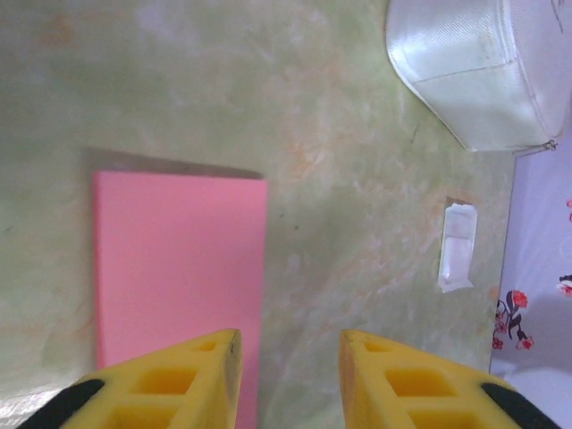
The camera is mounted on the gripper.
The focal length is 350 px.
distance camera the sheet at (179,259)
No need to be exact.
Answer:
Measured from the camera, the sheet at (179,259) is 7 in away.
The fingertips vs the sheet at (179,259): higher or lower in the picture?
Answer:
The fingertips are lower in the picture.
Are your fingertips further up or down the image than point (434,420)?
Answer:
The fingertips are further up in the image.
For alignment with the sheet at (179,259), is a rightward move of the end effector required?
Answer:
No
